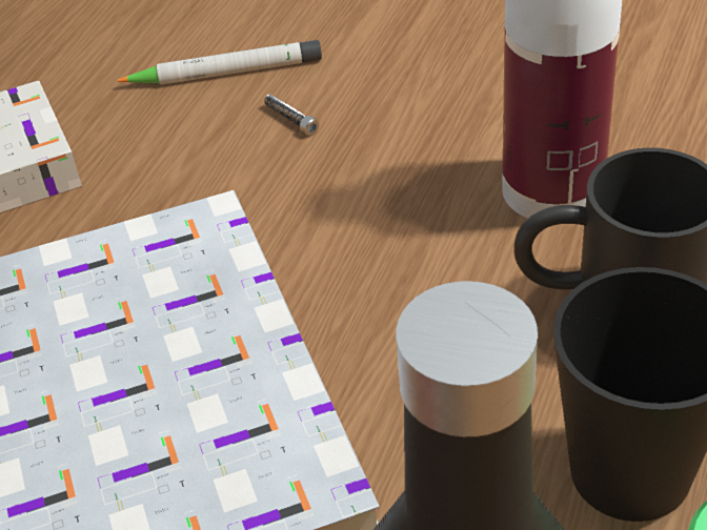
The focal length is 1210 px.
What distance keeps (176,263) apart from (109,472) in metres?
0.145

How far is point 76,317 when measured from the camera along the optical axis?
26.13 inches

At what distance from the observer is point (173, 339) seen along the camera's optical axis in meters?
0.646

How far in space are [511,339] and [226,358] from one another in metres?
0.394

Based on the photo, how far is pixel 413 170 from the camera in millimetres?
765

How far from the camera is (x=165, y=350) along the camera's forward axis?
64.1 centimetres

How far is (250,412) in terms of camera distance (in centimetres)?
60.6

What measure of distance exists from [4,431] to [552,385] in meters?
0.281

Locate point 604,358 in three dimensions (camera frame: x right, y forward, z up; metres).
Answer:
(0.120, 0.576, -0.044)

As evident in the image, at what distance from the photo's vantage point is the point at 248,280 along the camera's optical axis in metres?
0.674

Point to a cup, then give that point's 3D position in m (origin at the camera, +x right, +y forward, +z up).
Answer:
(644, 361), at (0.140, 0.579, -0.046)

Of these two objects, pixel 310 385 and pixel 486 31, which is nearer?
pixel 310 385

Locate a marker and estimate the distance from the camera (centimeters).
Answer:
(228,63), 84.5 centimeters

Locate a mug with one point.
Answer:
(641, 204)

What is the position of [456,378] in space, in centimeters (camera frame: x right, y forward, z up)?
(2.1, 24.8, -2.3)

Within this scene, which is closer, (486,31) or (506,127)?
(506,127)

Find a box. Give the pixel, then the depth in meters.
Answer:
(7,150), 0.762 meters

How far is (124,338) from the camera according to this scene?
2.131 ft

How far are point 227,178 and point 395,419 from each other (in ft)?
0.740

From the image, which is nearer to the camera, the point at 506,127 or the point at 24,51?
the point at 506,127

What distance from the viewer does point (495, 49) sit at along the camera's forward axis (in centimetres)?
85.4
